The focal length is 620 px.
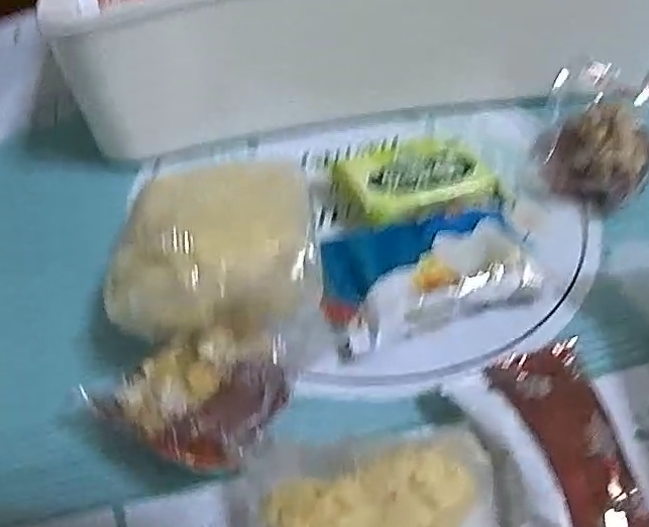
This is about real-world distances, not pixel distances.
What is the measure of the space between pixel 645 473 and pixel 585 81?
208 millimetres

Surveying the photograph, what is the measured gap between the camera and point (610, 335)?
0.209m

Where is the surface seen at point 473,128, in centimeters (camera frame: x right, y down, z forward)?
(7.1, -6.7, 29.0)

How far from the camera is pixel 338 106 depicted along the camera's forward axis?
0.282 metres

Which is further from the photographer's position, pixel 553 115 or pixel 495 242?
pixel 553 115

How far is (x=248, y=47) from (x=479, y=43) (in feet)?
0.338

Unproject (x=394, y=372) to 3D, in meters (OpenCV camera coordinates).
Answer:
(0.023, 0.035, 0.201)

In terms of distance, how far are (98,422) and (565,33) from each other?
0.863ft

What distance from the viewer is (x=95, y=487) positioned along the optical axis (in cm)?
17.9

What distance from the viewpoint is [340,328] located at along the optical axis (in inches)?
8.23

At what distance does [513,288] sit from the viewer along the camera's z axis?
20.6 centimetres

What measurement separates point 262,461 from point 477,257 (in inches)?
3.85

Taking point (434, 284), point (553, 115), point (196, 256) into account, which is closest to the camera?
point (196, 256)

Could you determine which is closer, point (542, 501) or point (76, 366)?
point (542, 501)

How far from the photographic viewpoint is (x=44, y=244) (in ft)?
0.829

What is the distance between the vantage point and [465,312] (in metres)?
0.207

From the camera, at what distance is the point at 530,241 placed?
240 millimetres

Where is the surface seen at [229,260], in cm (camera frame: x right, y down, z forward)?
(-2.8, -0.1, 18.3)

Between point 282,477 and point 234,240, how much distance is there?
0.239 feet

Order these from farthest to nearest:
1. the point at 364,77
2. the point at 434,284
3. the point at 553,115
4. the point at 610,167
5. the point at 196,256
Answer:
1. the point at 553,115
2. the point at 364,77
3. the point at 610,167
4. the point at 434,284
5. the point at 196,256

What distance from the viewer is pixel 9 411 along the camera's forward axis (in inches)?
7.82

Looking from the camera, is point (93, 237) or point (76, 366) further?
point (93, 237)

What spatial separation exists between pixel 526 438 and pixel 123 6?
0.205 metres
